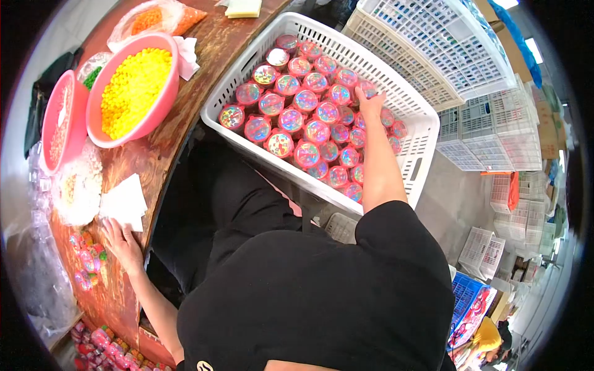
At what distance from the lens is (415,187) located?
47.4cm

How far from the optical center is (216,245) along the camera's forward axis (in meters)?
0.36

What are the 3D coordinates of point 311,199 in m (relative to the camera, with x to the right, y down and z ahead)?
(0.115, 0.057, 1.048)

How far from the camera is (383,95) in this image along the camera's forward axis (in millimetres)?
477

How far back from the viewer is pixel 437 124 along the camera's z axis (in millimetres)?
456

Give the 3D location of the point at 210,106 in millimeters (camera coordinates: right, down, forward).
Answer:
(-183, -188, 375)

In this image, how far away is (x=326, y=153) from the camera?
582 millimetres

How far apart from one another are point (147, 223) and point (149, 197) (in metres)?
0.06

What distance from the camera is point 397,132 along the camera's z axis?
60.2cm

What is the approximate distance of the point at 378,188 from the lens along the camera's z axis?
0.35 meters

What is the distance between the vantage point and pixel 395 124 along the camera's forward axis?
23.70 inches

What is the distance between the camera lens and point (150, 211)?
32.6cm

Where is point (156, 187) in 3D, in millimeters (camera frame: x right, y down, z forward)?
(-283, -4, 327)

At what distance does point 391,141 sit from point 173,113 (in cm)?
67.3
